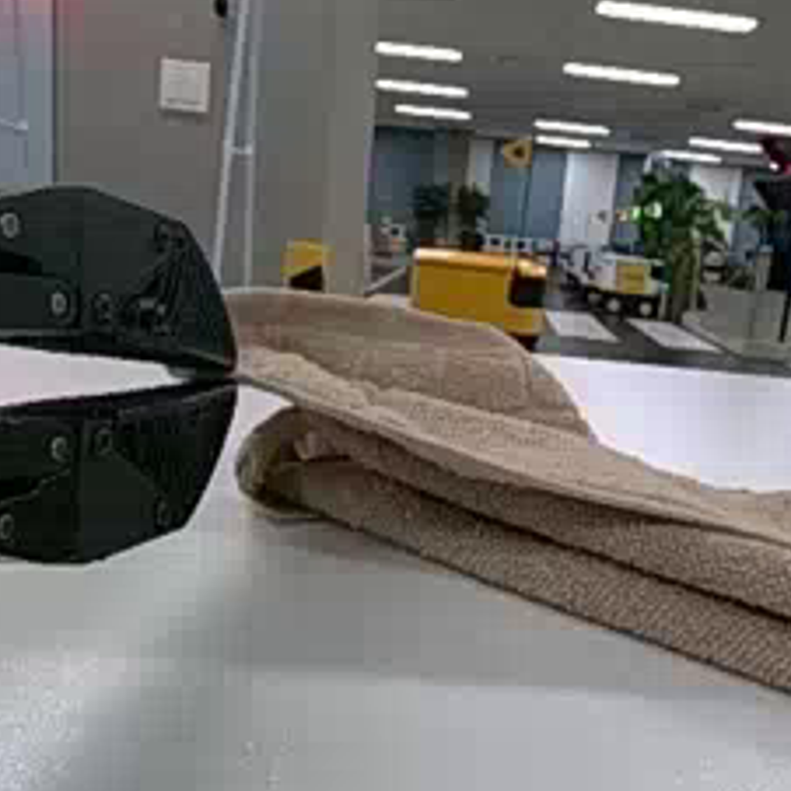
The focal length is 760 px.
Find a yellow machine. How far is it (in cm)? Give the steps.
Position in the image: (470, 285)
Edges: (416, 263), (541, 308)
Size in the image = sqrt((541 - 416)**2 + (308 - 263)**2) = 133 px
Real size ~ 70.7 cm
Depth = focal length * real size / size in the image = 760 * 70.7 / 133 = 404.0 cm
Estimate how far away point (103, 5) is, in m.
1.88
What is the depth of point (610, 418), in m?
0.46
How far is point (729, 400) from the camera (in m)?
0.53
